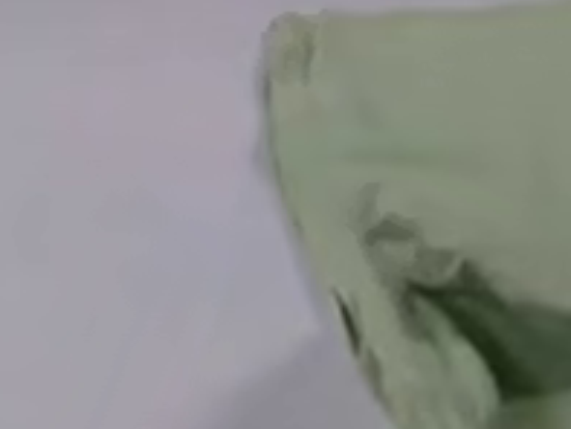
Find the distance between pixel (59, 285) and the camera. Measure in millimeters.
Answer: About 337 mm
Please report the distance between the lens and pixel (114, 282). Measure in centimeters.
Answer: About 33.5 cm
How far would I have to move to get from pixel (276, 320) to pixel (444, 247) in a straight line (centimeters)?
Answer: About 6.0 cm
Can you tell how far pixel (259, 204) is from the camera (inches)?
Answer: About 14.2 in
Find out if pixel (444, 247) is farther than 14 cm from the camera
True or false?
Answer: True
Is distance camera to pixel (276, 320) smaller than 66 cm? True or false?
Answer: True
